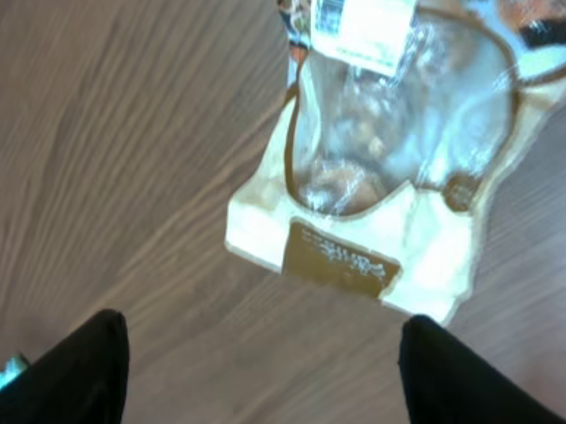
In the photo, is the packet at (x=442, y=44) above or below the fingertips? The packet at (x=442, y=44) appears above the fingertips in the photo.
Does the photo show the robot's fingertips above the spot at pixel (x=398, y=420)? Yes.
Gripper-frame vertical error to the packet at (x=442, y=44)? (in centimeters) Shift 3.0 cm up.
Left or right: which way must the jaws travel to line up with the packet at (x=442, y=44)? I'm going with right.
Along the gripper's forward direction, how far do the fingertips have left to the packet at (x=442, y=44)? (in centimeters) That'd be 14.9 cm.
